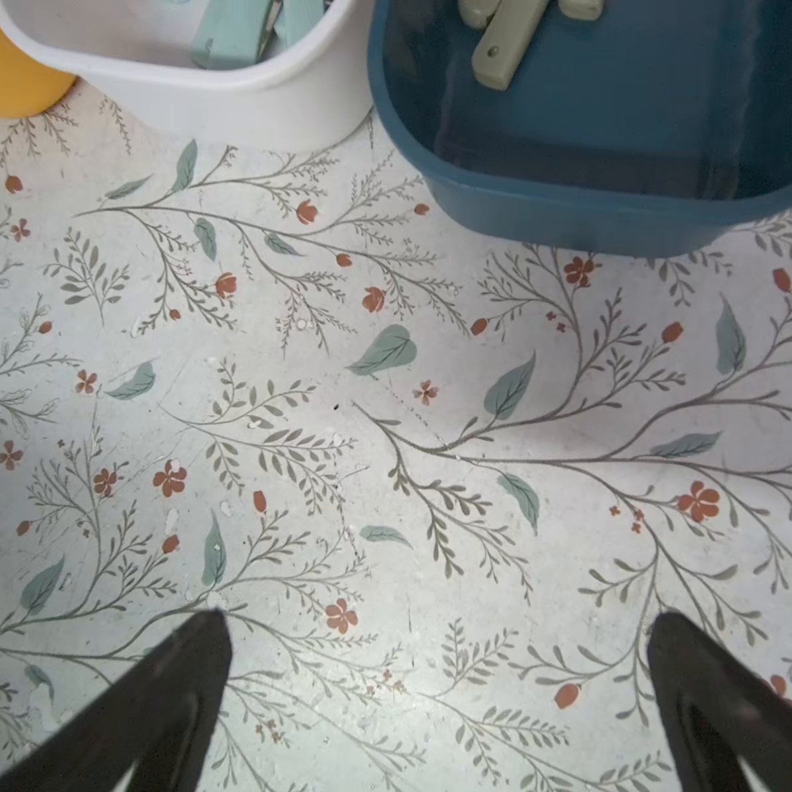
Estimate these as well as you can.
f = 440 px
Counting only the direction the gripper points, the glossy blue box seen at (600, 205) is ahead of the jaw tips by 3.4 inches.
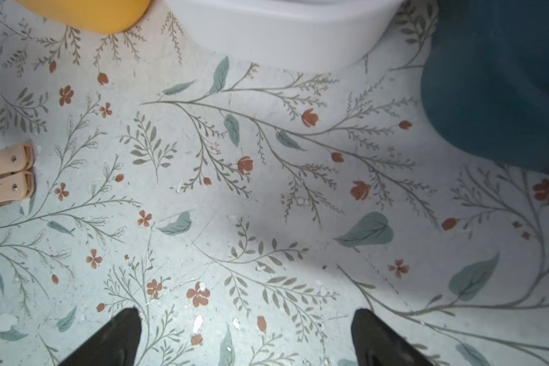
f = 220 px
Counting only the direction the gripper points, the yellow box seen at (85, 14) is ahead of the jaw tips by 5.4 inches.
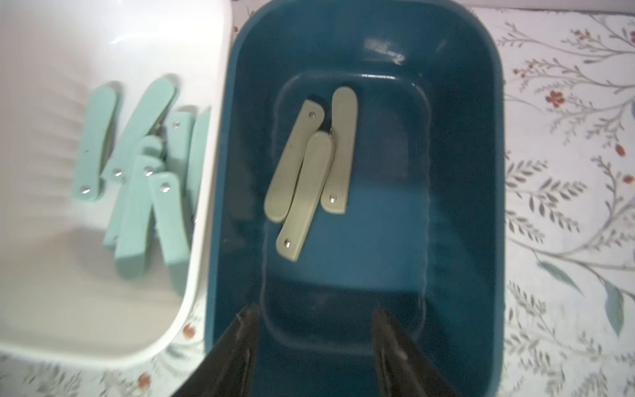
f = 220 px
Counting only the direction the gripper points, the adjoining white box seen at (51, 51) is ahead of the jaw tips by 5.5 inches.
